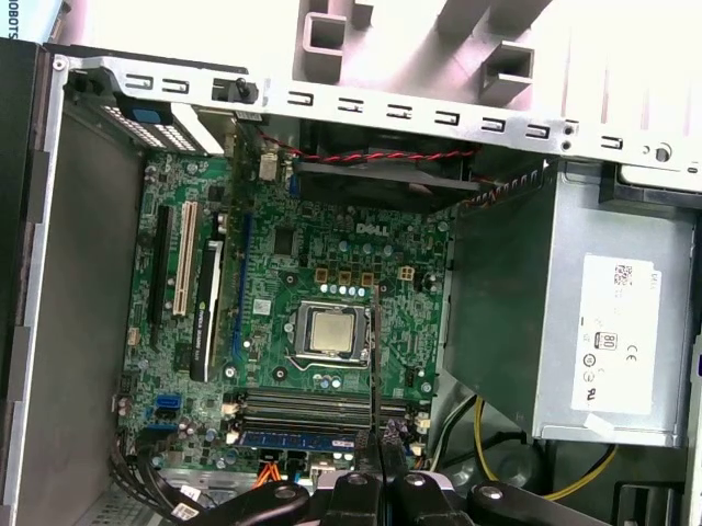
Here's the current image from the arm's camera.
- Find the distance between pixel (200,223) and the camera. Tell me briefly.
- 334 millimetres.
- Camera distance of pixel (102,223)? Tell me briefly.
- Looks like 282 millimetres.
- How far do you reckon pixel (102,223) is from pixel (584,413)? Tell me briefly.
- Estimated: 304 millimetres.
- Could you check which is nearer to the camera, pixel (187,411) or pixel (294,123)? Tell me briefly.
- Should be pixel (294,123).
